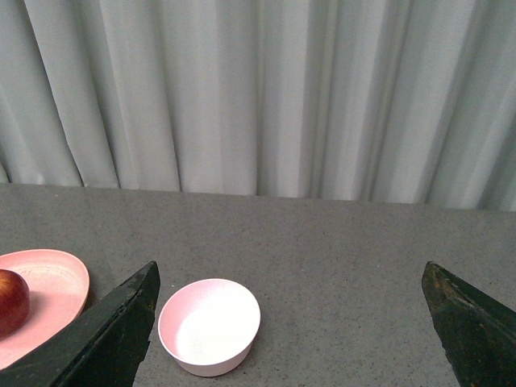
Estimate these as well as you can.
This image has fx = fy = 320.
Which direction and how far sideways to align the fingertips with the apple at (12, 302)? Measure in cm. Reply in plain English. The lateral shift required before the jaws line up with the apple at (12, 302) is 31.3cm left.
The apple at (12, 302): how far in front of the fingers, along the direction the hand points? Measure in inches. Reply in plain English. The axial distance from the jaws to the apple at (12, 302) is 7.8in.
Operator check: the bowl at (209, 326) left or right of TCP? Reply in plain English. Measured against the claw, the bowl at (209, 326) lies left.
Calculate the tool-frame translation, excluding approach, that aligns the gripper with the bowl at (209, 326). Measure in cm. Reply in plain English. Aligning the claw with the bowl at (209, 326) in gripper coordinates takes 7.5cm left and 29.6cm down.
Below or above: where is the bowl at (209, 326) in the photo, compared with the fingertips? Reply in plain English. In the photo, the bowl at (209, 326) is below the fingertips.
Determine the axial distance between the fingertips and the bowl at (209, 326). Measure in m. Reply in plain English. The gripper's remaining advance to be level with the bowl at (209, 326) is 0.210m.
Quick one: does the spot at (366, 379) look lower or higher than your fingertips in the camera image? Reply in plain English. In the camera image, the spot at (366, 379) appears lower than the fingertips.
